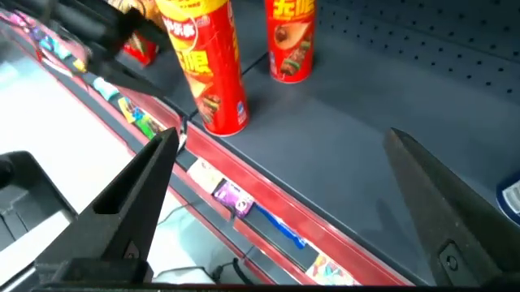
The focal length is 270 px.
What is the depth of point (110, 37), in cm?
33.8
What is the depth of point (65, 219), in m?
0.446
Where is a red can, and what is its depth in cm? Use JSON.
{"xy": [291, 13], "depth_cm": 31.5}
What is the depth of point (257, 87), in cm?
41.1
